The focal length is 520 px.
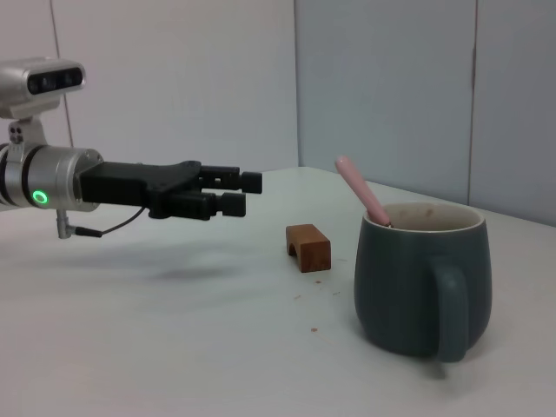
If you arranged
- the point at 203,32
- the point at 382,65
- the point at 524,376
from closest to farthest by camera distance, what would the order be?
the point at 524,376, the point at 382,65, the point at 203,32

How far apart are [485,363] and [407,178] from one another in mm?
484

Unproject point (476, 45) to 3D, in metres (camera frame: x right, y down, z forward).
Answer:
(0.235, -0.201, 0.649)

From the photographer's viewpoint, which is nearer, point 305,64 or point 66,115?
point 66,115

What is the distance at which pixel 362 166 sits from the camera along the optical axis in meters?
0.88

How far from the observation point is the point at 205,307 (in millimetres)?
432

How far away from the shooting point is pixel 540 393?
0.30 m

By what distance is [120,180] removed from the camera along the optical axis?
1.460 feet

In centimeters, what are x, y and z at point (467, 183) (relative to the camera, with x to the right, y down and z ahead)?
(24.3, -3.4, 69.9)

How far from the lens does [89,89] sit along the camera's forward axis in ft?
2.75

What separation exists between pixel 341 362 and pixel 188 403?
0.331ft

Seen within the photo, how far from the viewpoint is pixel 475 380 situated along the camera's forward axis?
0.32 metres

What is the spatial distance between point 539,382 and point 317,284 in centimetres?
20.0

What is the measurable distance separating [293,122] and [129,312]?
64.5cm

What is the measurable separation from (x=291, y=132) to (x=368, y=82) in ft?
0.74

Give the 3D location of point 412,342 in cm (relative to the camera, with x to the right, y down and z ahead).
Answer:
(8.1, 8.4, 33.5)

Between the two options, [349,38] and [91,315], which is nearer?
[91,315]

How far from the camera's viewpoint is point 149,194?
44.0 centimetres

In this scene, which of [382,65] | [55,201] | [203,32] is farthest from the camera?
[203,32]

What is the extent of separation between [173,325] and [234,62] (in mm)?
628

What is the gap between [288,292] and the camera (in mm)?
456

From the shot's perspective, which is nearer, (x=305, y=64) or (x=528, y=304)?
(x=528, y=304)

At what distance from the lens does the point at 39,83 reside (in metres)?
0.42
